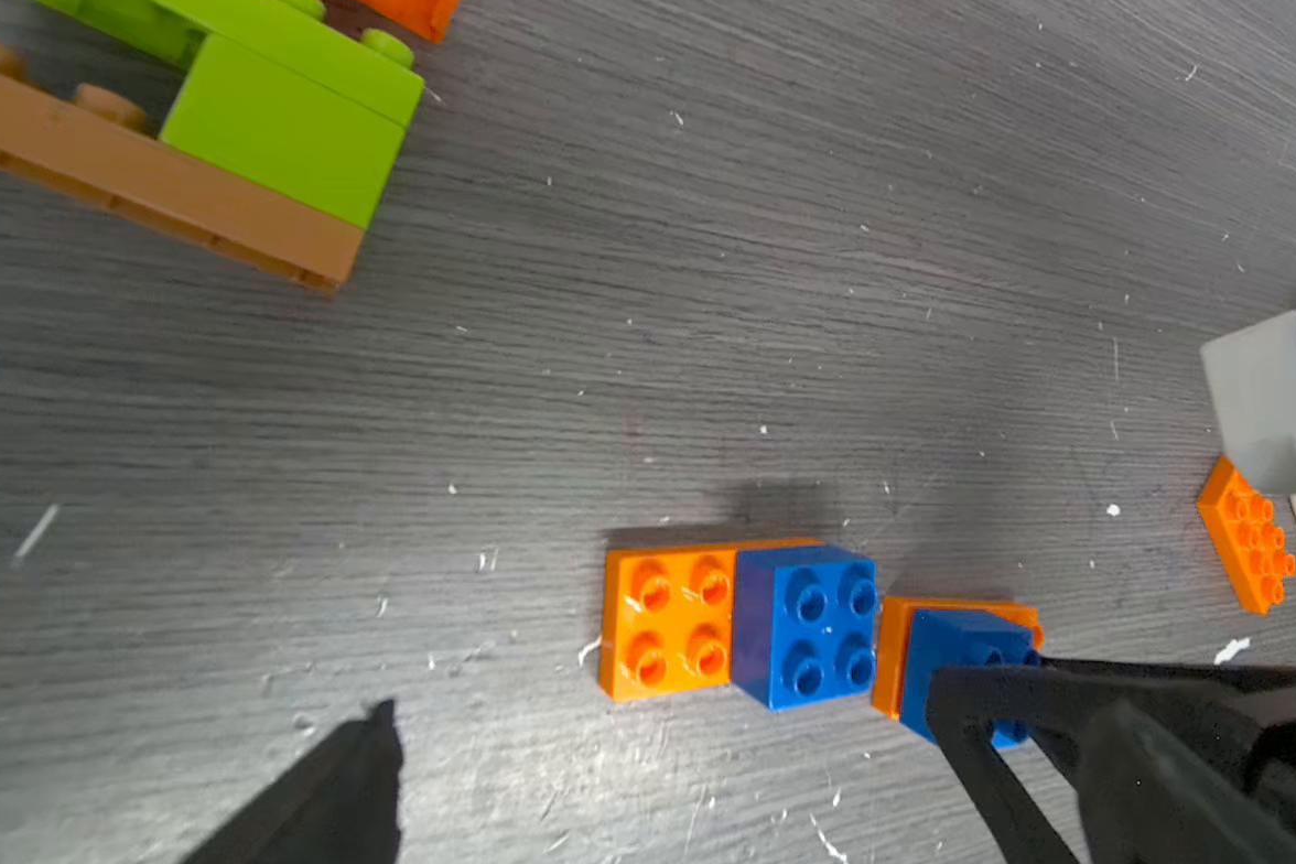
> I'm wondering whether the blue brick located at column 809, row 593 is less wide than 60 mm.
yes
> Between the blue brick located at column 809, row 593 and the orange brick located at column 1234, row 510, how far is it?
250 mm
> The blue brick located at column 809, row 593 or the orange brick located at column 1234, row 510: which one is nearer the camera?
the blue brick
